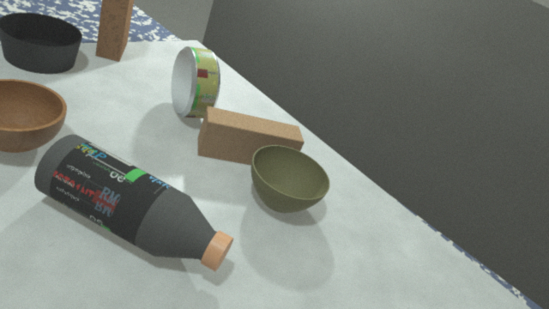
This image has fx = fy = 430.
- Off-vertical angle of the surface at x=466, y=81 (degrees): 0 degrees
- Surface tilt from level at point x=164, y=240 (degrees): 75 degrees
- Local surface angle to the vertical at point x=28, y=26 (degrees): 9 degrees
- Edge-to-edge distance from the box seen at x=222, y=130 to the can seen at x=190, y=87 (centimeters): 1.5 centimeters
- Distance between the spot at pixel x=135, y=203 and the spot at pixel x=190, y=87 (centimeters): 19.6 centimeters
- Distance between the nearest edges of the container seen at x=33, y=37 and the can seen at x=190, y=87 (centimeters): 11.3 centimeters
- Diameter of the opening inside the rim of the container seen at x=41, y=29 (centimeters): 8.6 centimeters
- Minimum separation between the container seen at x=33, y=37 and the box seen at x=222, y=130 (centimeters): 18.0 centimeters
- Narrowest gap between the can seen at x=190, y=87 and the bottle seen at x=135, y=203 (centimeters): 13.8 centimeters
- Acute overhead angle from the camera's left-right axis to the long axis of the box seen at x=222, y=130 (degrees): 9 degrees
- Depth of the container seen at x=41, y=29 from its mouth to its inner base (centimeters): 3.2 centimeters
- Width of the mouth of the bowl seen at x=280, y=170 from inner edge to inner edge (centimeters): 8.4 centimeters
